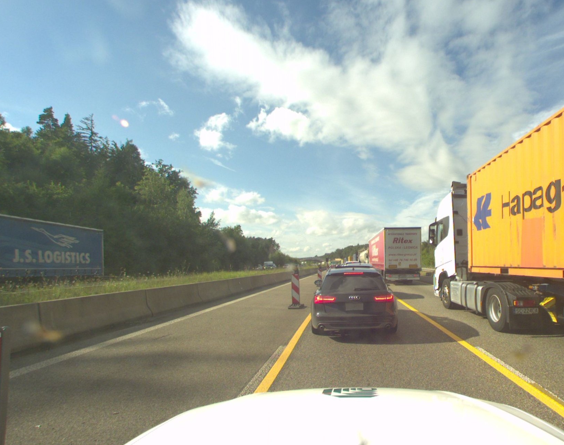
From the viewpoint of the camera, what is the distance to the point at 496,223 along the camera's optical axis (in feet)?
21.7

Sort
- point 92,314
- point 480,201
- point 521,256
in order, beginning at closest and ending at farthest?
point 521,256
point 480,201
point 92,314

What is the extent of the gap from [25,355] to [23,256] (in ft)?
54.1

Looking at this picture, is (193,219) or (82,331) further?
(193,219)

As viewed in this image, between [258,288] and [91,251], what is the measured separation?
38.2 feet

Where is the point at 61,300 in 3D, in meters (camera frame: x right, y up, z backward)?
(-4.67, -1.74, -8.16)

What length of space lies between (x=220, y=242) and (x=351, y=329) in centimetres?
7661

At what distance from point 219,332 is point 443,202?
8.02 meters

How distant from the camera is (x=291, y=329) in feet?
24.7

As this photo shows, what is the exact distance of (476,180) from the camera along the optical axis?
7853mm

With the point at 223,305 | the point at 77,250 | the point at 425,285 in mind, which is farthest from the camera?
the point at 77,250

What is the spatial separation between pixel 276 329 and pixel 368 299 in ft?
8.33

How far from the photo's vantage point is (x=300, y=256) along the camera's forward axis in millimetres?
12109

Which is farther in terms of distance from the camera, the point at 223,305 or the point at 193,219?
the point at 193,219

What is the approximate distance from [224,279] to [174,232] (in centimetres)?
4158

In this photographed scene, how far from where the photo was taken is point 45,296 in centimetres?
854

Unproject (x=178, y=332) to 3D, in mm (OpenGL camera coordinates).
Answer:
(-2300, -2534, -8038)

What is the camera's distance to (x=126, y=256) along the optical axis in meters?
49.1

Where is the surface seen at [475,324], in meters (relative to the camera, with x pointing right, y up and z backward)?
(4.66, -2.40, -7.11)

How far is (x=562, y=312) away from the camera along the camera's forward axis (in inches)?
212

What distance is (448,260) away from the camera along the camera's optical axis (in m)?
9.67

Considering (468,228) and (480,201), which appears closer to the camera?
(480,201)

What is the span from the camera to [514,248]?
5.76 metres
